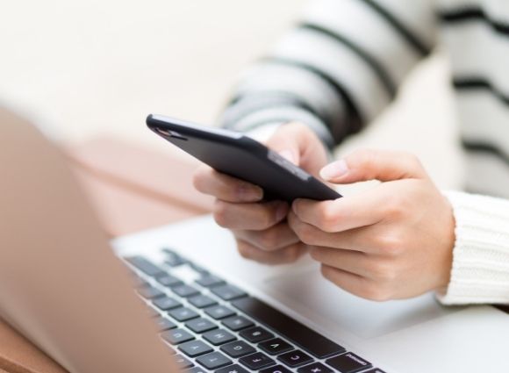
[request] What's the distance from my viewpoint to the keyboard key at (289, 327) in cm?
[reply] Its depth is about 80.1 centimeters.
[request] Compute the depth of the black smartphone at (241, 160) in camera coordinates. Measure in cm.
[reply] About 74.9 centimeters from the camera.
[request] Work out which of the surface at (188, 274) and the keyboard key with letter at (213, 361) is closer to the camera.
[reply] That would be the keyboard key with letter at (213, 361).
[request] How far off is the trackpad from whoever took this picture in cm?
[reply] 84.1 centimeters.
[request] Now determine: the surface at (322, 249) or the surface at (196, 215), which is farther from the camera?
[reply] The surface at (196, 215) sits farther back.
[request] Along the viewing direction, how far away is the surface at (367, 229) in cm?
[reply] Roughly 79.5 centimeters from the viewpoint.
